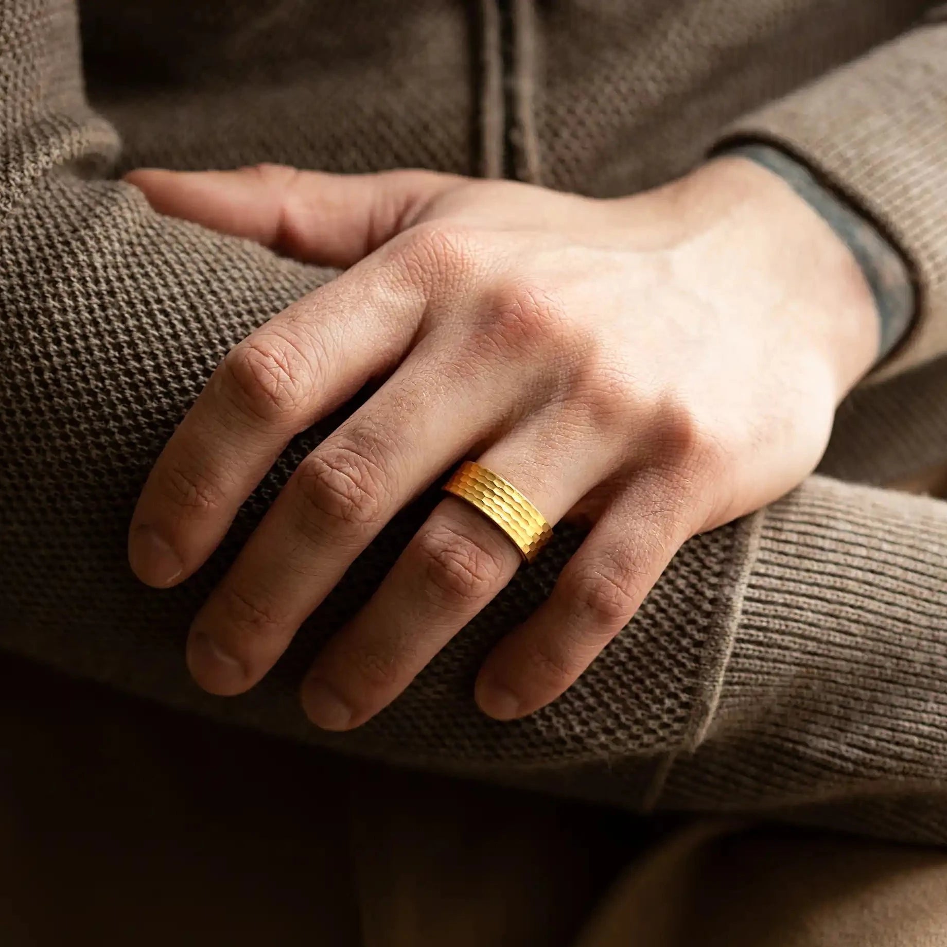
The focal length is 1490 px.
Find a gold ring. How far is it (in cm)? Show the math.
Position in the image: (502, 507)
Endpoints: (457, 468), (544, 544)
Size in the image = sqrt((544 - 457)^2 + (544 - 468)^2) = 116 px
Physical size ≈ 2.1 cm
Depth = focal length * physical size / size in the image = 1490 * 2.1 / 116 = 27.0 cm
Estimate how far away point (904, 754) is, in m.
0.295
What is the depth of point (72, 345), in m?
0.270
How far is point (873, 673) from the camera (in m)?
0.294
